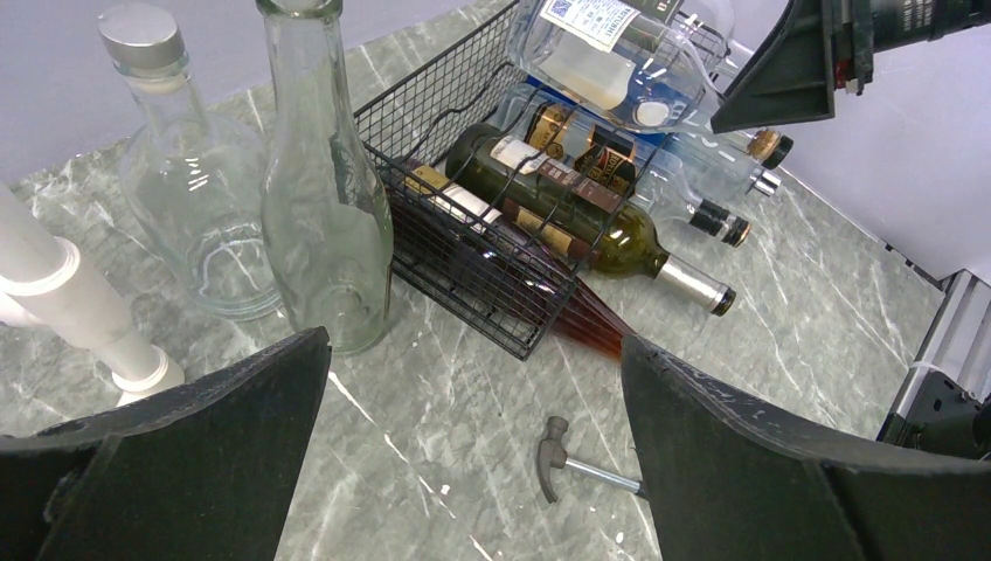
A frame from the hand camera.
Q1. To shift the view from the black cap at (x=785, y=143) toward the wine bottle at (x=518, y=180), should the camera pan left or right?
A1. left

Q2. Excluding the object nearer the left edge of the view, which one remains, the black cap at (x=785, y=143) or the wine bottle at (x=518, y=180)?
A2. the black cap

